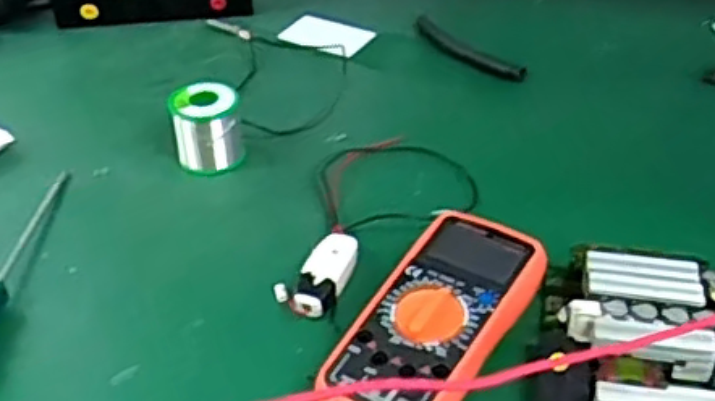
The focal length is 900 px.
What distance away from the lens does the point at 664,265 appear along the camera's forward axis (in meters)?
0.58

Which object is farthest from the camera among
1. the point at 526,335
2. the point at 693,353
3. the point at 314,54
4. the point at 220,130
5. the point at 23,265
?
the point at 314,54

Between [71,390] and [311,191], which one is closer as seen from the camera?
[71,390]

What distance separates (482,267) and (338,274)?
3.86 inches

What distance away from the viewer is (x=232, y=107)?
716 mm

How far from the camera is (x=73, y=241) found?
668 mm

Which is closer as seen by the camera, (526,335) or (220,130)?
(526,335)

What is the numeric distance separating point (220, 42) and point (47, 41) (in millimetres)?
173

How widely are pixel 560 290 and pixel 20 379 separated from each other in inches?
13.88

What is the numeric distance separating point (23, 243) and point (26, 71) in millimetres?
255

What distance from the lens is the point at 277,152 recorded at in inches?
29.31

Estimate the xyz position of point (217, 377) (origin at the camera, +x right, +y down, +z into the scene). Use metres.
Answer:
(-0.085, 0.107, 0.553)

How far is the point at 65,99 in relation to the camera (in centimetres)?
82.0

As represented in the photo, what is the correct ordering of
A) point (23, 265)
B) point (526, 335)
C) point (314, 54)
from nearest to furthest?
1. point (526, 335)
2. point (23, 265)
3. point (314, 54)

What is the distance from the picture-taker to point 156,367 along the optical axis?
0.57 m

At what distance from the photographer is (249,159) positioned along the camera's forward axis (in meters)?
0.74

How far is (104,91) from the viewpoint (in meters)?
0.83

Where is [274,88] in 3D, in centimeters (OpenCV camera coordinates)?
(-7.5, -10.1, 81.2)

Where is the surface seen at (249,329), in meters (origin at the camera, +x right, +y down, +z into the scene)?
(-0.070, 0.083, 0.592)

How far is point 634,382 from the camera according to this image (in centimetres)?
51.5

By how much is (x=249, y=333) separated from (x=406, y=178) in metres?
0.21

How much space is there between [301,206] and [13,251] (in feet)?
0.69

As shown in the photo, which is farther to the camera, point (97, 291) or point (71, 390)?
point (97, 291)
